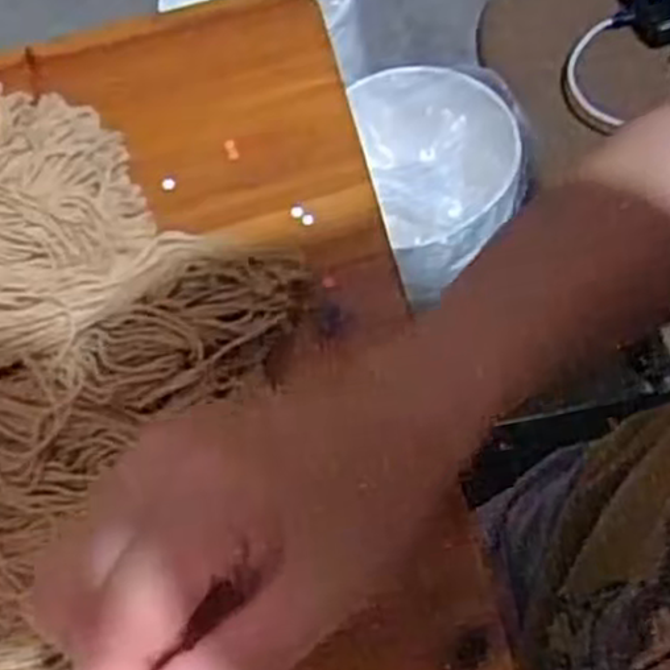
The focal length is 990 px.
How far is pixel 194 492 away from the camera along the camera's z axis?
0.241 meters

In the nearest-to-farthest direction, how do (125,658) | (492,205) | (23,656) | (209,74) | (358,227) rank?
(125,658) → (23,656) → (358,227) → (209,74) → (492,205)

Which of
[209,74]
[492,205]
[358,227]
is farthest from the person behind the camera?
[492,205]

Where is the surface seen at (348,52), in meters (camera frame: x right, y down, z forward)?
(0.012, -0.250, 0.877)

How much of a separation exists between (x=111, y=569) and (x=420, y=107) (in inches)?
25.83

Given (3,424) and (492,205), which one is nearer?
(3,424)

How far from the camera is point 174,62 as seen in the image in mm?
494

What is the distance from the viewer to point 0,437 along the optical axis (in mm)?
395

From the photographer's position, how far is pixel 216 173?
0.467 m

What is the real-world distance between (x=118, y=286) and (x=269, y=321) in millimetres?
62

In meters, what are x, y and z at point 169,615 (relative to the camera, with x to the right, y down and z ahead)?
(-0.038, 0.065, 0.231)

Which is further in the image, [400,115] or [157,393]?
[400,115]

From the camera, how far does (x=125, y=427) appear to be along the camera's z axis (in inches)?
15.47

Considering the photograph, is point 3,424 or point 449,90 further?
point 449,90

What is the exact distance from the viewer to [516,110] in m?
0.785

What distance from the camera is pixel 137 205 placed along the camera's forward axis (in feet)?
1.484

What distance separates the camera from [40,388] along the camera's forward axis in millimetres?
393

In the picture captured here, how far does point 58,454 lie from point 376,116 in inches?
19.89

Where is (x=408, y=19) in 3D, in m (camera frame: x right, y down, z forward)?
(0.104, -0.447, 1.402)

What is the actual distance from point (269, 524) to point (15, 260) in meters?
0.234

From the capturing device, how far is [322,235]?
1.460 ft

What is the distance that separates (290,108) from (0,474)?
8.37 inches

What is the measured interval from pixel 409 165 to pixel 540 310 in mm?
423
